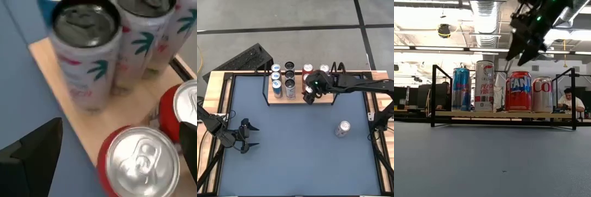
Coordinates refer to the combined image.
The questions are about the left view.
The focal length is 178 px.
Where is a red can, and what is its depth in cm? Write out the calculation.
Position in the image: (140, 161)
Endpoints: (104, 161), (179, 161)
Apparent size = 179 − 104 = 75 px
Real size ≈ 5.6 cm
Distance from the camera = focal length × real size ÷ apparent size = 178 × 5.6 ÷ 75 = 13.3 cm
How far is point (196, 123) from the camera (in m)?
0.142
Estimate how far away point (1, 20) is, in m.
0.374
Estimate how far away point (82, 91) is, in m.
0.186
